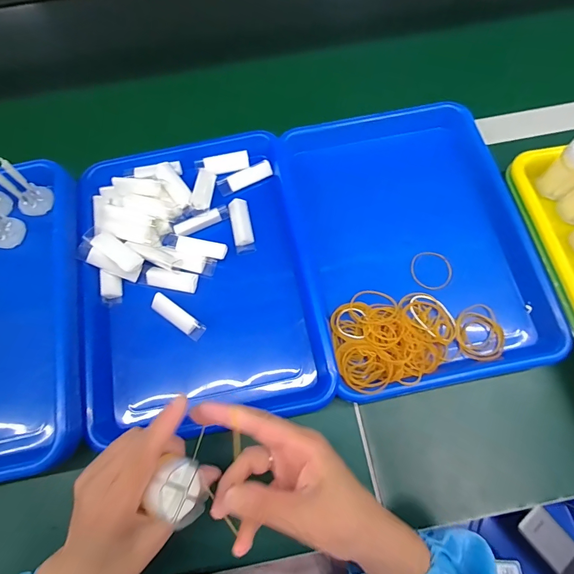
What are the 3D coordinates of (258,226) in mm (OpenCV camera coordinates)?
(-33, -71, 423)

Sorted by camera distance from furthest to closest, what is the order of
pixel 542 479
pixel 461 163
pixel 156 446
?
pixel 461 163 → pixel 542 479 → pixel 156 446

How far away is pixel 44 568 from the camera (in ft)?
0.855

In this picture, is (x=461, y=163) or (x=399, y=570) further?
(x=461, y=163)

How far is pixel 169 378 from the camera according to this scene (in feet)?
1.249

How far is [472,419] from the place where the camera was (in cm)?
37.9

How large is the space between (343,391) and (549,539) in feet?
1.471

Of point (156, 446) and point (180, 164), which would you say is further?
point (180, 164)

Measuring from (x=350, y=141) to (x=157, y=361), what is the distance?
1.095ft

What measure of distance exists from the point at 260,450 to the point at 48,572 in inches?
6.67

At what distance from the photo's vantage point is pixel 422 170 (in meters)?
0.427

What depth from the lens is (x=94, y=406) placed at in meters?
0.356

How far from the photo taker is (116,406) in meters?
0.366

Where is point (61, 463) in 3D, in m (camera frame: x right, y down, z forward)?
(-0.211, 0.165, 0.337)

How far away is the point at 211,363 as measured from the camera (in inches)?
15.32

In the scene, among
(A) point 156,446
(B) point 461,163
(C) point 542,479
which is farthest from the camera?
(B) point 461,163

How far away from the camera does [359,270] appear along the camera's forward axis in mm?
411

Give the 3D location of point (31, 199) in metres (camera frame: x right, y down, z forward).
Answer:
(-0.291, -0.100, 0.410)

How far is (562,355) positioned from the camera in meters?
0.353

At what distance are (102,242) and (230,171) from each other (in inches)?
6.80

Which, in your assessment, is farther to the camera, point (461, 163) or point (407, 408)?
point (461, 163)

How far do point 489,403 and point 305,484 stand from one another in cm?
23.9

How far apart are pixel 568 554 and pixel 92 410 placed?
665 millimetres
